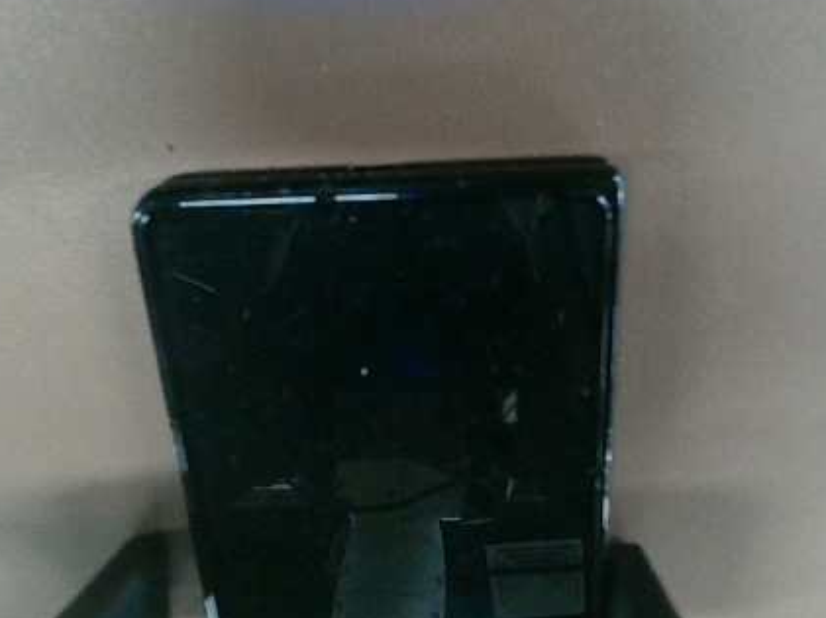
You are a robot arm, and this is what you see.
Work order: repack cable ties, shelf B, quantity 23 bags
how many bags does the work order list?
The work order lists 23 bags.
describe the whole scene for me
A glossy black, flat device that looks like a phone sits in the middle against a plain tan-brown surface. Its dark face has faint reflections and a few marks on it. Dark gripper tips show at the bottom, one on each side of it.
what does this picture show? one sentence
A close-up of a shiny black phone-like device against a plain brownish background, with dark gripper tips at the lower edge.
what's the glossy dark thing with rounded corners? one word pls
Phone
